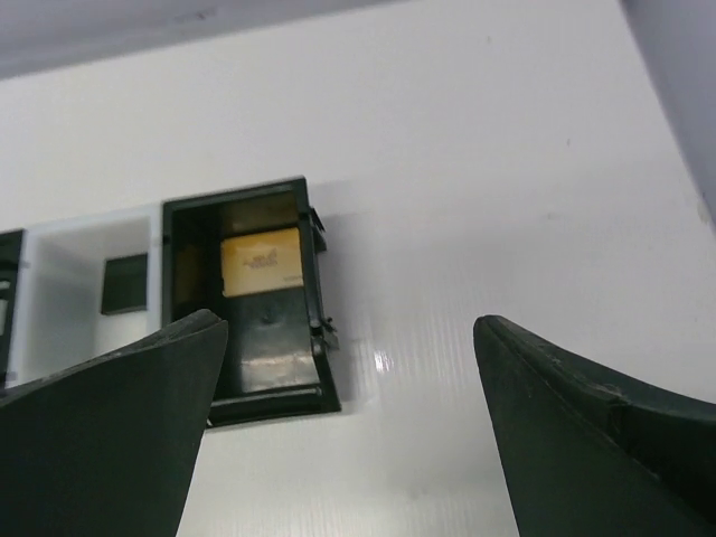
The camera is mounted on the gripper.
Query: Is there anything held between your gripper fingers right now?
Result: No, your fingers are open with nothing held between them.
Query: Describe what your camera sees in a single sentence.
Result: Two dark gripper fingers reach over a white surface where a black open tray with a gold-orange card inside sits beside a white tray, with part of another dark object at the left edge.
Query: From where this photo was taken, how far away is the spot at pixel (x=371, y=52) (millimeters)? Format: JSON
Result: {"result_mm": 471}
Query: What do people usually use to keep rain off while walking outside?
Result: An umbrella
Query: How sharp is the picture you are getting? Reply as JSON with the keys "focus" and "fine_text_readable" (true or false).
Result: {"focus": "soft, slightly blurry", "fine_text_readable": false}
